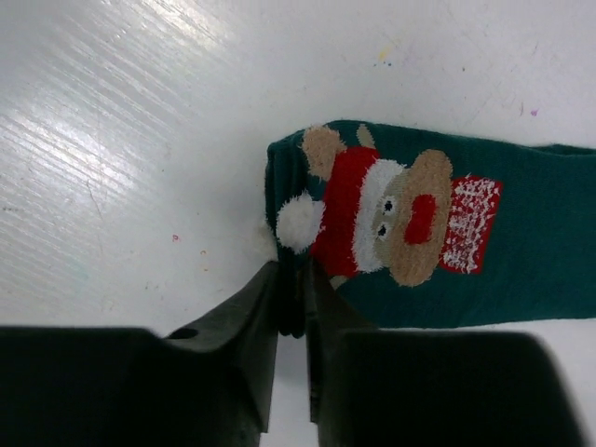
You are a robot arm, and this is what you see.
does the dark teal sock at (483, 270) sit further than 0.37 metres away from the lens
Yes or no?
No

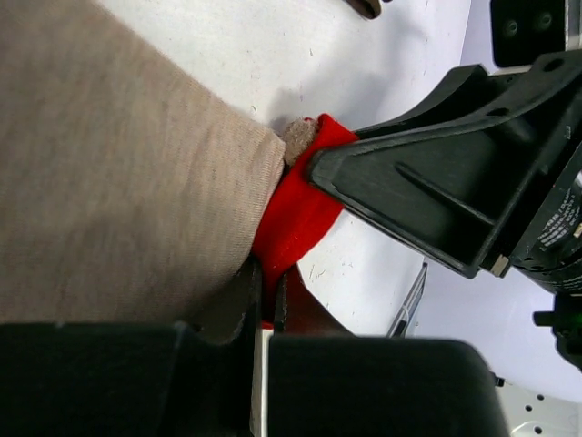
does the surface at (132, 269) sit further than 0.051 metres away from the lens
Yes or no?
Yes

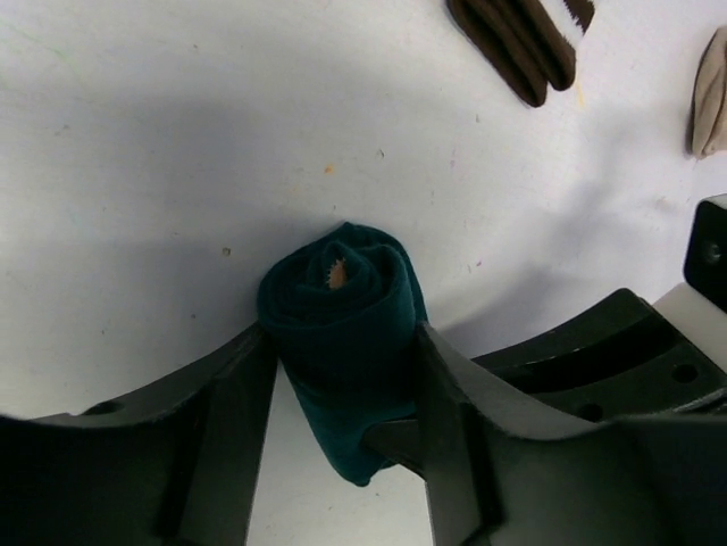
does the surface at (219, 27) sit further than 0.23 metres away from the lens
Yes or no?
No

